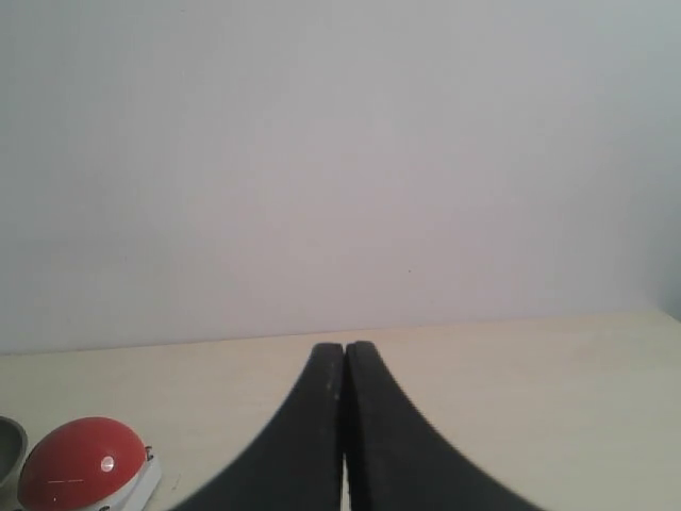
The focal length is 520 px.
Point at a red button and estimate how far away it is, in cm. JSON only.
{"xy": [80, 463], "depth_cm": 35.6}
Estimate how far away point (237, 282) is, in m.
0.62
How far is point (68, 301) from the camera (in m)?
0.61
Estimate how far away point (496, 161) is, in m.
0.59
